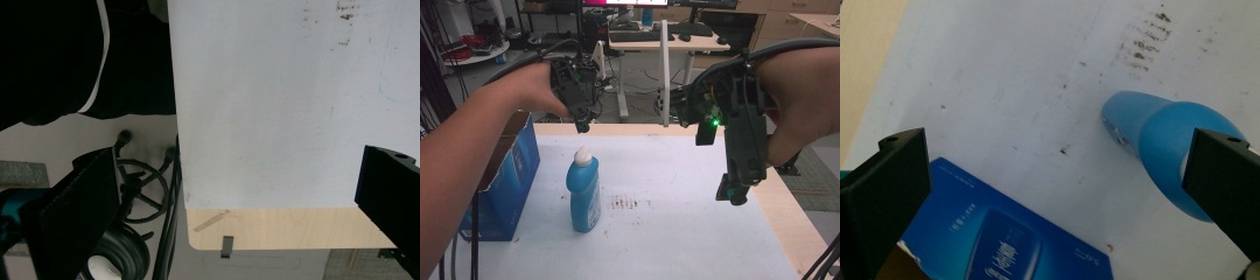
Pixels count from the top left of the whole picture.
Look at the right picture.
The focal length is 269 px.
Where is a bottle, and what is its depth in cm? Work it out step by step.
Pixel: (1157, 145)
Endpoints: (1147, 172), (1212, 109)
Apparent span = √((1212 - 1147)² + (172 - 109)²) = 91 px
Actual span ≈ 4.7 cm
Depth = focal length · actual span / apparent span = 269 · 4.7 / 91 = 13.9 cm
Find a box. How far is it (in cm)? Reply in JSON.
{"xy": [998, 243], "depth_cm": 24.3}
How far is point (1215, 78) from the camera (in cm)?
28.5
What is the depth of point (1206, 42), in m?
0.28
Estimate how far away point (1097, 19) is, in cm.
29.0
